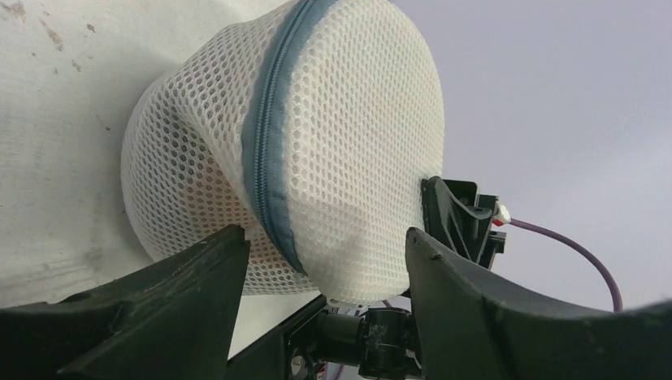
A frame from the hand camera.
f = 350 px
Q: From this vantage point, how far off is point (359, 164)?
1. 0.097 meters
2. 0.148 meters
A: 2
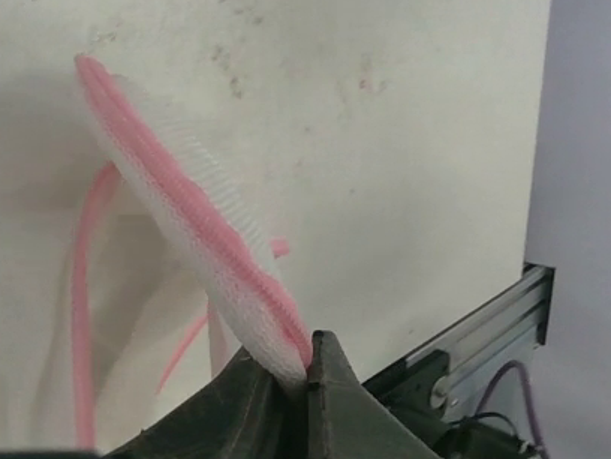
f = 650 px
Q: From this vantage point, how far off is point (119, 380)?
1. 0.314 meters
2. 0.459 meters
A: 1
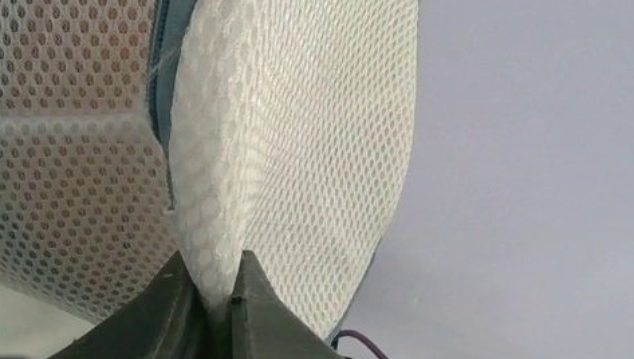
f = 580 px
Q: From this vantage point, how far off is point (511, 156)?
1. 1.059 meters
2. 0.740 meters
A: 2
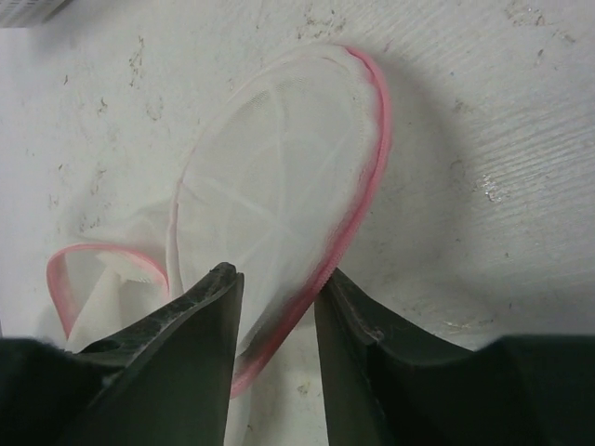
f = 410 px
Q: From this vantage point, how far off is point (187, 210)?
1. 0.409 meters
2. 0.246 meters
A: 2
